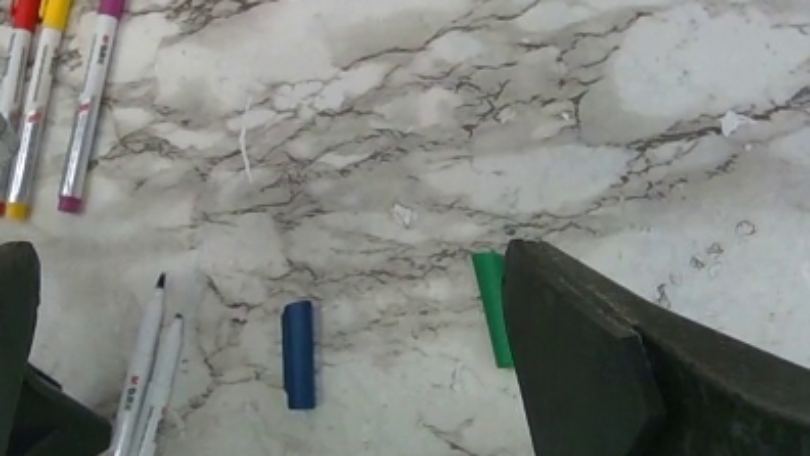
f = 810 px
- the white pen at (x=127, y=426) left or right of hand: left
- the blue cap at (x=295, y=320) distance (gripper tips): 17.5 cm
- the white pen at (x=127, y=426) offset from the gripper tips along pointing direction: 5.0 cm
